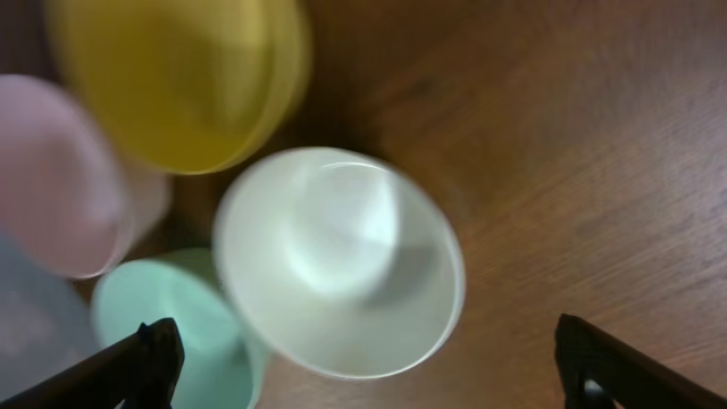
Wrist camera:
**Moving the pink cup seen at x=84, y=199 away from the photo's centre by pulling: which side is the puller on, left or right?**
left

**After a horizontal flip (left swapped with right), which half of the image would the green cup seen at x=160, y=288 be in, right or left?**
right

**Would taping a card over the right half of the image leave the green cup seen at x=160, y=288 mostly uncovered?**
yes

